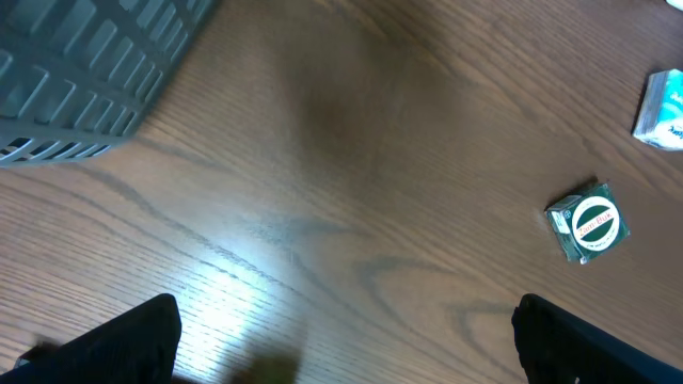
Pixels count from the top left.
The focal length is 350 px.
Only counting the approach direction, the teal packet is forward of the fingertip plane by 29.3 centimetres.
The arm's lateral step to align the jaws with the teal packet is 33.2 centimetres right.
